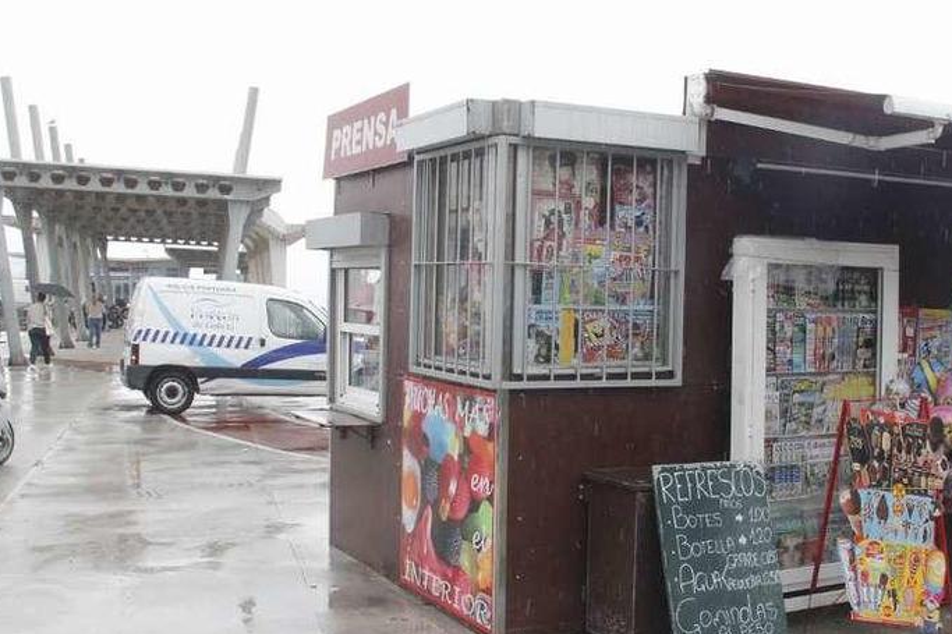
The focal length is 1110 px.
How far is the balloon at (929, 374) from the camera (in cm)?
613.3
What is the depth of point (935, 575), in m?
5.438
